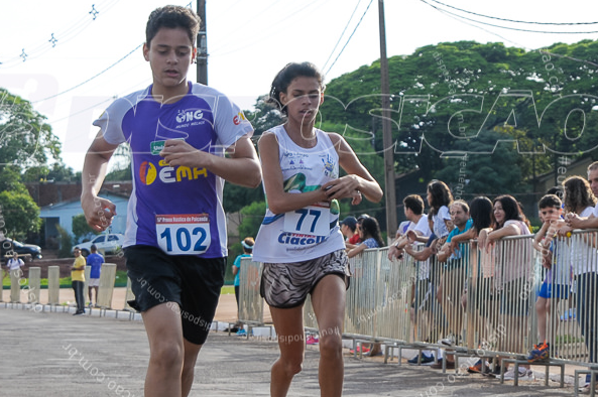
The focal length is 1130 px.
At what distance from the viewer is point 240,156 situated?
195 inches

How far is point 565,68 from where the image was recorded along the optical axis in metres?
68.1

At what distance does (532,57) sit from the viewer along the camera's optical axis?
68.1 meters

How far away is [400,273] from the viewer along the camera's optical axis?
13.5 metres

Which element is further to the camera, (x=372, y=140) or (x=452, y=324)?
(x=372, y=140)

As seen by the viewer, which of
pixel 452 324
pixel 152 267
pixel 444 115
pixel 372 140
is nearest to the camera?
pixel 152 267

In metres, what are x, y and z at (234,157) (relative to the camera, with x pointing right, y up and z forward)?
(-0.28, 0.18, 4.96)

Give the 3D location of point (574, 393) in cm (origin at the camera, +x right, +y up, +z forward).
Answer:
(228, -162, 947)

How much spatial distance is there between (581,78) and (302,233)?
63.7 metres

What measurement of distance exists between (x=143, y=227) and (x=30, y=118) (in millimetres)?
57262

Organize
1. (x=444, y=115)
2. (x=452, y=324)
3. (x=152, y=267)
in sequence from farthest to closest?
(x=444, y=115)
(x=452, y=324)
(x=152, y=267)

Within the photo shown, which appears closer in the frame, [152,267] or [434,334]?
[152,267]

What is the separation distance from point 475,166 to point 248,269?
38767 millimetres

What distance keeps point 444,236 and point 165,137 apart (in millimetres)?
8214

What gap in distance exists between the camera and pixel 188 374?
5094 millimetres

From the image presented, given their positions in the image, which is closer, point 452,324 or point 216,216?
point 216,216

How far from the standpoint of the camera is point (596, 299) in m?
9.55

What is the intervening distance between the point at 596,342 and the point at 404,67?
193 feet

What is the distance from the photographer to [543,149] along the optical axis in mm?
57853

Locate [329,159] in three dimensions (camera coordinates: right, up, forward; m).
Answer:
(0.15, 0.19, 5.57)

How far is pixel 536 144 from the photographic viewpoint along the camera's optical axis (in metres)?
56.3

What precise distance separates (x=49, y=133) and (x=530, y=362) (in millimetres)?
51604

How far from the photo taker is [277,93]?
18.8 feet
